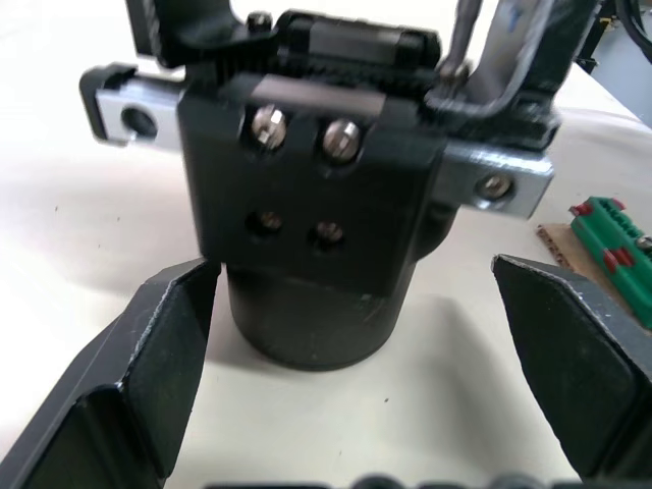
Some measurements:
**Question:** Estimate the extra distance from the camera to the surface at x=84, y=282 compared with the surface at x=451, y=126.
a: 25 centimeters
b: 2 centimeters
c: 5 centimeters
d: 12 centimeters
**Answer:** c

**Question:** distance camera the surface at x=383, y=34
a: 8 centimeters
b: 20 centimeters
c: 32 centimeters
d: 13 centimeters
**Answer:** a

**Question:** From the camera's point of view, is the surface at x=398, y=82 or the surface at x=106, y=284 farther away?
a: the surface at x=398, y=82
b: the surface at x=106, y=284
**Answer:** b

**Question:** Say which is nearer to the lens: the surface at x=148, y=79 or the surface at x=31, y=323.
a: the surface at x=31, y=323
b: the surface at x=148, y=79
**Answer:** b

